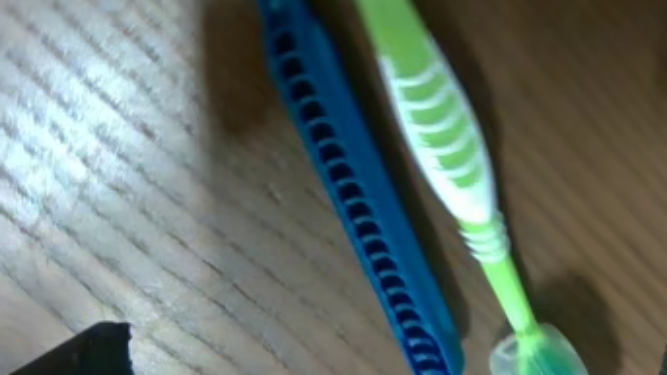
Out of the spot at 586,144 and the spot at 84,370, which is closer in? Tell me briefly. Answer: The spot at 84,370 is the nearer one.
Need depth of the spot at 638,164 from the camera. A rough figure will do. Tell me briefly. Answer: Around 133 mm.
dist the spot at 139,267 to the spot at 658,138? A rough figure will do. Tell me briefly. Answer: Estimated: 114 mm.
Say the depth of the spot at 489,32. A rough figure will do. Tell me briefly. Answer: 121 mm from the camera.
